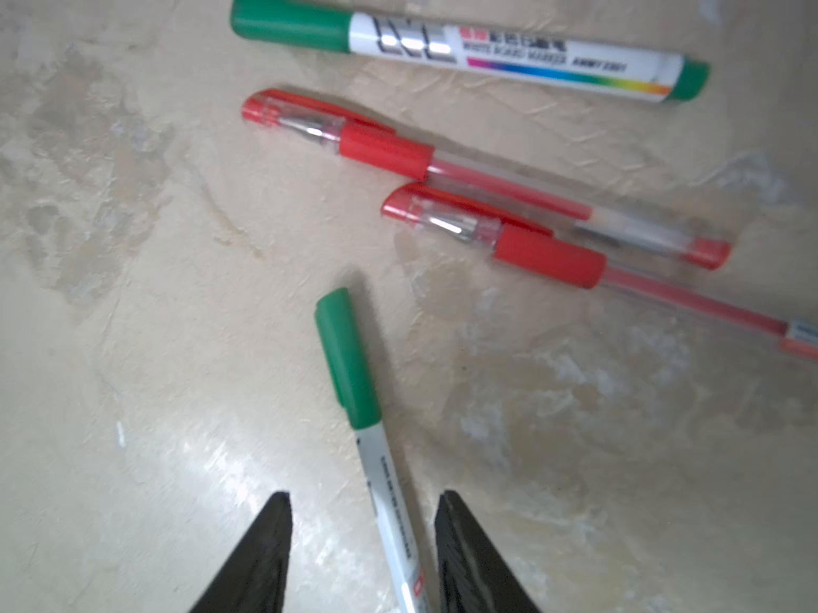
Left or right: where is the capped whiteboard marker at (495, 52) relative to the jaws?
right
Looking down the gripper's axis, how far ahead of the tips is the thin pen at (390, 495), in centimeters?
1.7 cm
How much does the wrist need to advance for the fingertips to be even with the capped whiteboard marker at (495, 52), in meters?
0.063 m
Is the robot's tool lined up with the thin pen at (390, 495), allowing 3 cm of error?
yep
